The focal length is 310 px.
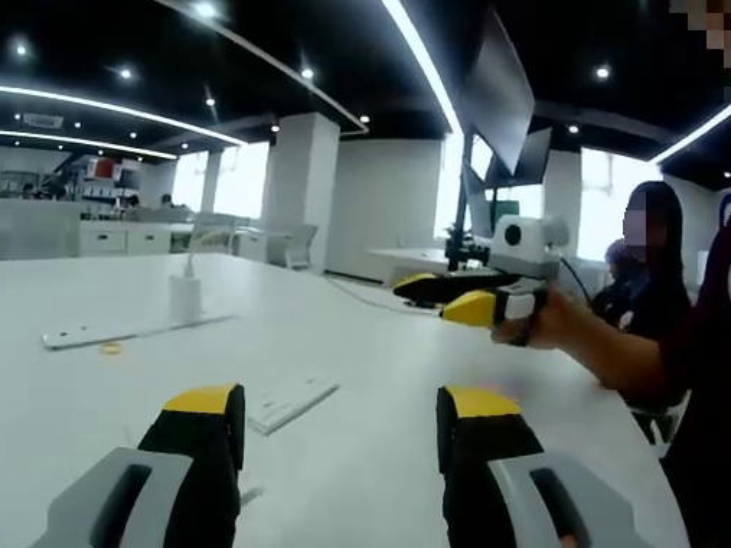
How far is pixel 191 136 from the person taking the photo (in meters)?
4.795

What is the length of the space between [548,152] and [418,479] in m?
1.831

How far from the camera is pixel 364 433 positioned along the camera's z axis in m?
0.229

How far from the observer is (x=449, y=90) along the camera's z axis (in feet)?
10.658

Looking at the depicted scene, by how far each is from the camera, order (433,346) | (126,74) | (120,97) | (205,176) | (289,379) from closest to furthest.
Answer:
(289,379)
(433,346)
(126,74)
(120,97)
(205,176)

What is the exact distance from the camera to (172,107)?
3690 mm

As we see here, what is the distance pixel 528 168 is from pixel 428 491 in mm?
1776

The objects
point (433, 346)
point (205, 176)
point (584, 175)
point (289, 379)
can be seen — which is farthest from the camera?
point (205, 176)

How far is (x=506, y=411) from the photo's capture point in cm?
8.7

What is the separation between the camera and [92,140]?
12.026ft

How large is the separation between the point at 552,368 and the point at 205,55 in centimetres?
411.7

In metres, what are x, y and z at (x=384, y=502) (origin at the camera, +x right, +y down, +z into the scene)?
(0.015, 0.143, 0.152)

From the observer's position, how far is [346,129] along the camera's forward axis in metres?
4.891

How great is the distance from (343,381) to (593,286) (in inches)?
197.74

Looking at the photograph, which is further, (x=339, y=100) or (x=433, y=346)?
(x=339, y=100)

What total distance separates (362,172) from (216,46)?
3143 millimetres

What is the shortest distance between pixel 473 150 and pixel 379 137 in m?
4.402

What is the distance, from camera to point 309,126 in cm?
426.2

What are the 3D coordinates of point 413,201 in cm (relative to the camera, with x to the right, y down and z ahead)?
(76.7, -115.0, 474.3)

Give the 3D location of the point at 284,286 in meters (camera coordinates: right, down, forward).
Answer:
(-0.208, 0.032, 0.774)

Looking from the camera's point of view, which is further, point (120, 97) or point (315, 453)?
point (120, 97)

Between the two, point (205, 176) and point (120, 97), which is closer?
point (120, 97)

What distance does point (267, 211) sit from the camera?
14.864 ft
